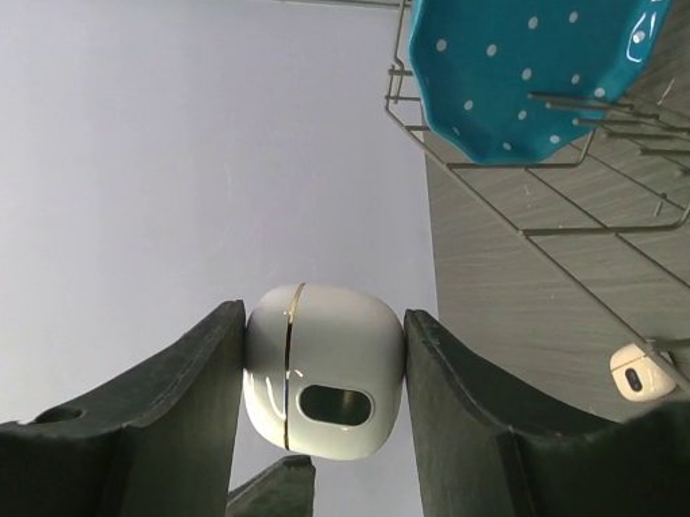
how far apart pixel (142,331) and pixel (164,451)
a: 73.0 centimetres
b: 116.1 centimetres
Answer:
a
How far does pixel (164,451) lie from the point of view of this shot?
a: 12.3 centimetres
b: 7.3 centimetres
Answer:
b
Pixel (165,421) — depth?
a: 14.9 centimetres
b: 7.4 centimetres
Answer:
b
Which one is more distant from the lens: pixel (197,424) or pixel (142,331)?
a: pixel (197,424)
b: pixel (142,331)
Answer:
b
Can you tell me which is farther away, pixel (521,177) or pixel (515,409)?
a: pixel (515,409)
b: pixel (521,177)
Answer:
b
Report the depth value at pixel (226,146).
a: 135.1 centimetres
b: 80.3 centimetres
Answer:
b
